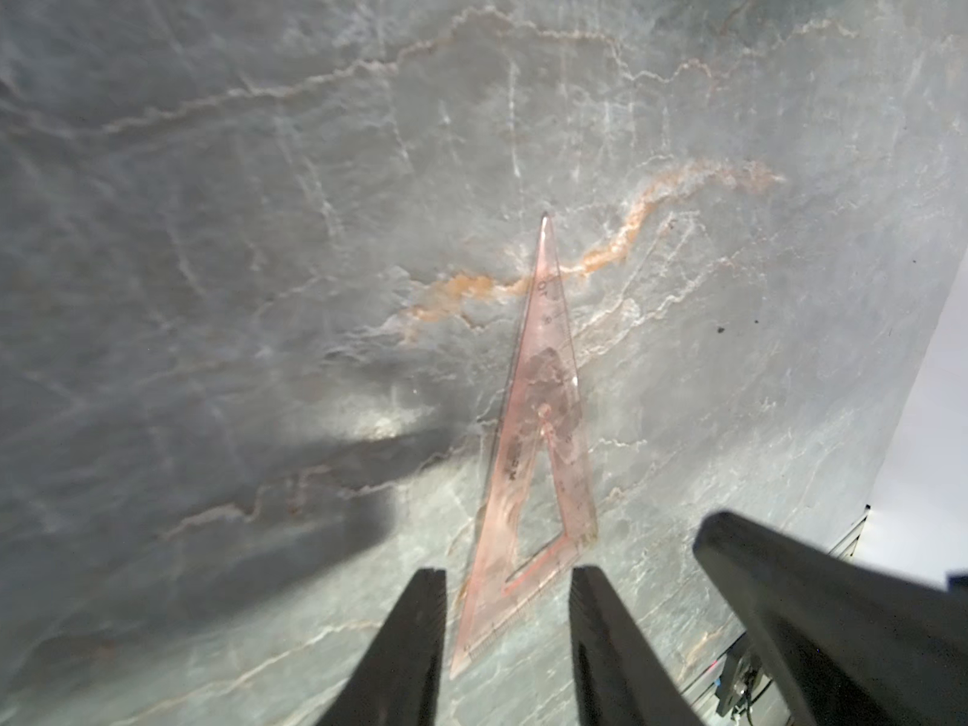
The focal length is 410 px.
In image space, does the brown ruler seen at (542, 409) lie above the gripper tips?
Yep.
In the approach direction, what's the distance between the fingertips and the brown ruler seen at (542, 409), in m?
Around 0.042 m forward.
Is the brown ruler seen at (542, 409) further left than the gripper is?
Nope
